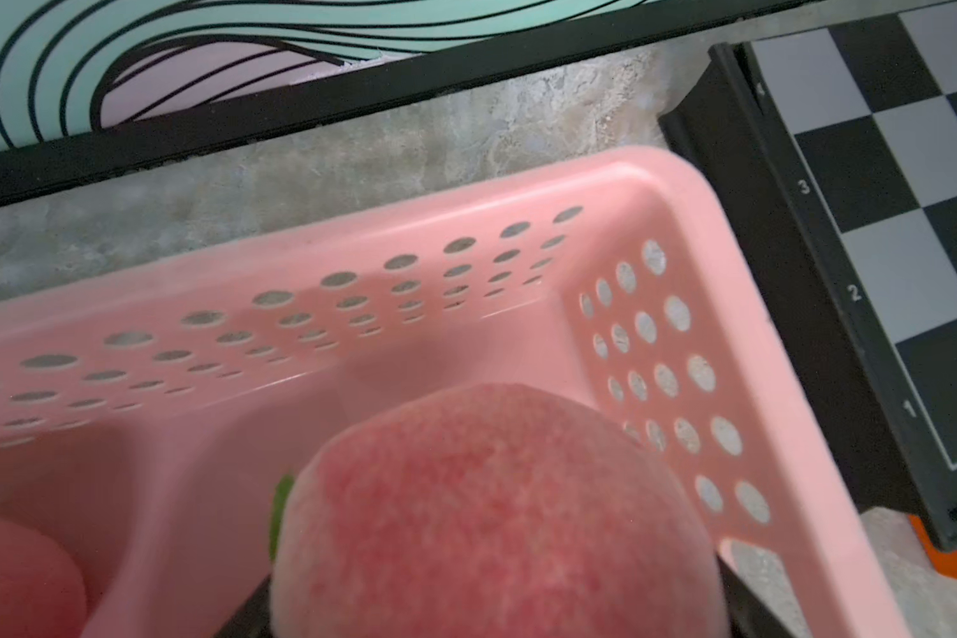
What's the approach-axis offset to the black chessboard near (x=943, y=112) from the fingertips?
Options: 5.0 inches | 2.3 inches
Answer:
5.0 inches
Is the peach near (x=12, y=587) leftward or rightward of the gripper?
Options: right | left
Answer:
left
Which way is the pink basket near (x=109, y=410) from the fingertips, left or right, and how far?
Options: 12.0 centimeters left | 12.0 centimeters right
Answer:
12.0 centimeters left
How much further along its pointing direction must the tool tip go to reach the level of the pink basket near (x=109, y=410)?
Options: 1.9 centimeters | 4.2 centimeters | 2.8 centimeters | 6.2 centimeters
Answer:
4.2 centimeters
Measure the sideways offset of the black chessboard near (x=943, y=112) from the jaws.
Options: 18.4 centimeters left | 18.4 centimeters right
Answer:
18.4 centimeters right
